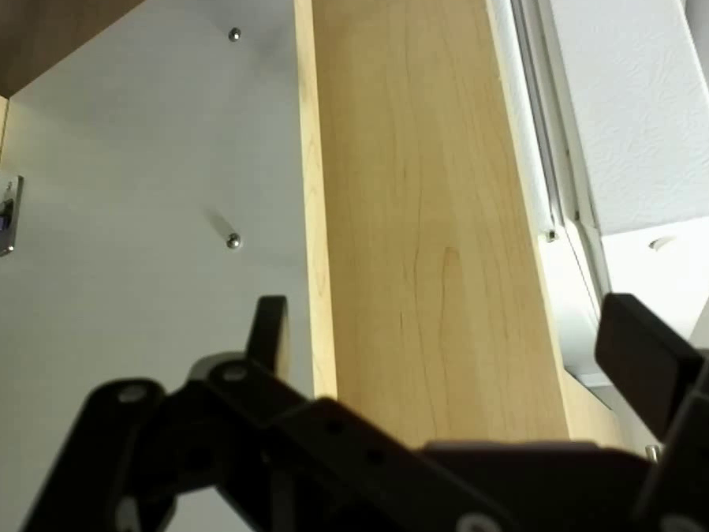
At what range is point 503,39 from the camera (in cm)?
33.9

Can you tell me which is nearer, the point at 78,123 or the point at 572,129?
the point at 572,129

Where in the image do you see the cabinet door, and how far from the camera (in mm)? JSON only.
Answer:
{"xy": [146, 189], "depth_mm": 342}

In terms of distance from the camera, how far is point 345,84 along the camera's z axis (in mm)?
356

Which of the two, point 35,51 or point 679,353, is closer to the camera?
point 679,353

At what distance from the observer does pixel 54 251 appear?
0.383 meters

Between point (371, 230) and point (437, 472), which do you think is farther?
point (371, 230)

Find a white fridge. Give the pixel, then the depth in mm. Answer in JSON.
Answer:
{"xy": [658, 118], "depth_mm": 302}

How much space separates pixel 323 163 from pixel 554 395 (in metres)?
0.183

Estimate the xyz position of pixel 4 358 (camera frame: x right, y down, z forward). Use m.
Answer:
(-0.234, 0.062, 0.382)

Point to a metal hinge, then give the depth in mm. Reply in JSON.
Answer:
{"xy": [7, 216], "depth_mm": 432}

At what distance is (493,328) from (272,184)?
12.8 centimetres

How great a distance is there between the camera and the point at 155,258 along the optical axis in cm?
32.1

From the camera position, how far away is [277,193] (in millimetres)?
282

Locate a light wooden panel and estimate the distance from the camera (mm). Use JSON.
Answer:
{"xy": [431, 211], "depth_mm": 306}

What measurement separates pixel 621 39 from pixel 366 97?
14.5 cm

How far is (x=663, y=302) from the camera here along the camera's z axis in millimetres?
433

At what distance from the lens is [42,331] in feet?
1.199

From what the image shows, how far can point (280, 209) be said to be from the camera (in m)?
0.278

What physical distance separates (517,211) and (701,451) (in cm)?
20.6

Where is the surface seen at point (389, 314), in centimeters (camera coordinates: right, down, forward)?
(1.8, 2.5, 30.1)
